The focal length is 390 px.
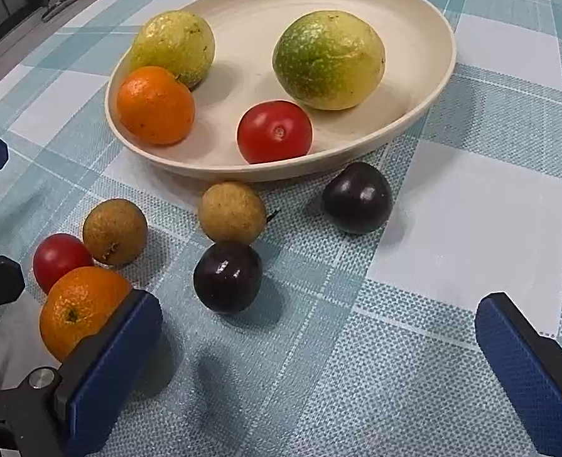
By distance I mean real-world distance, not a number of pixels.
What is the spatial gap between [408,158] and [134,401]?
15.4 centimetres

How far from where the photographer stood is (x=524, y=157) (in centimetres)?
15.2

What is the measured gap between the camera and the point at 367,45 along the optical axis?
14.8 centimetres

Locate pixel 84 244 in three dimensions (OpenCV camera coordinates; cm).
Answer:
(-8.3, 0.8, 14.7)

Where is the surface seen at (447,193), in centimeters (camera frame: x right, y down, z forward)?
(7.0, -1.4, 15.1)

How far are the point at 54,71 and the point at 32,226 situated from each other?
0.188 m

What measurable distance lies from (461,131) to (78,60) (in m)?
0.318

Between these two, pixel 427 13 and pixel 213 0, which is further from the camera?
pixel 213 0

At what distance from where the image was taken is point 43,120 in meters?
0.246

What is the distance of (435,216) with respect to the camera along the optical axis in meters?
0.146

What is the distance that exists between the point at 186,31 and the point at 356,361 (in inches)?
6.96

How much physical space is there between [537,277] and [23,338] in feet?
0.738

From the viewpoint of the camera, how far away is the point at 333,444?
0.360ft

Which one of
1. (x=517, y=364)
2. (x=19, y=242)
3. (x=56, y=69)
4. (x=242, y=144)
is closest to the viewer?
(x=517, y=364)

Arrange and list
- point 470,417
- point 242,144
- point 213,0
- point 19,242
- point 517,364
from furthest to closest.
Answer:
point 213,0 > point 19,242 > point 242,144 > point 470,417 > point 517,364

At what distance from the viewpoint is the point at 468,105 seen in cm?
17.6

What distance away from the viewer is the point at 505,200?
0.143m

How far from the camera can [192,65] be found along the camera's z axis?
0.191 metres

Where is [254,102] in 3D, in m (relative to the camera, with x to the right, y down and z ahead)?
(-0.015, -0.067, 0.198)

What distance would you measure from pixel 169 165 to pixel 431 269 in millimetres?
110

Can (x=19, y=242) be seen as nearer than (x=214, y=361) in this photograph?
No

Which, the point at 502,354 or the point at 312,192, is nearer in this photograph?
the point at 502,354

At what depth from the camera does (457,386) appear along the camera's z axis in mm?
111
